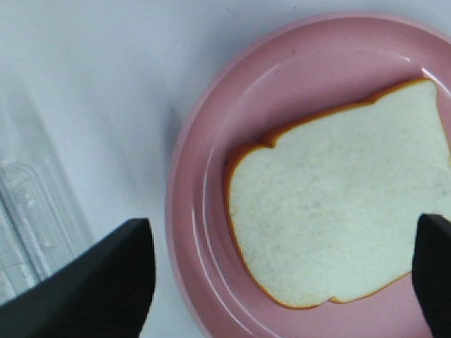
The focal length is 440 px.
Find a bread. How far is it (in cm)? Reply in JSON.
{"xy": [329, 196], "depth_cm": 23.4}
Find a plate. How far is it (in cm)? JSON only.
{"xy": [325, 61], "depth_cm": 25.4}
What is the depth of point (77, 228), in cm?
23.8
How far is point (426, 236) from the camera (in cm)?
11.1
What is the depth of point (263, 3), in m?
0.26
